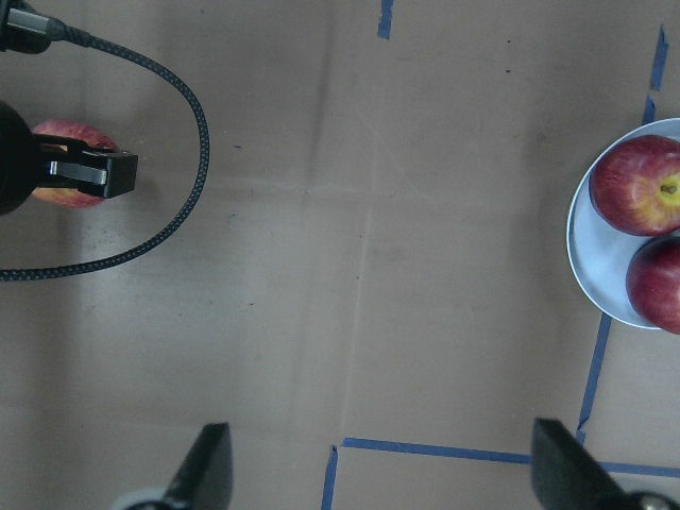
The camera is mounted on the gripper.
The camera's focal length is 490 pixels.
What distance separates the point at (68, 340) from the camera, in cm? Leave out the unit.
45.9

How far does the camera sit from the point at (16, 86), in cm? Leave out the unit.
42.1

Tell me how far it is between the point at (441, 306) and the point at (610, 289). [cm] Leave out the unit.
15.1

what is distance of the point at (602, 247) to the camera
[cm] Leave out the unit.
43.9

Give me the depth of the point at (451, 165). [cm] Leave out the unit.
43.4

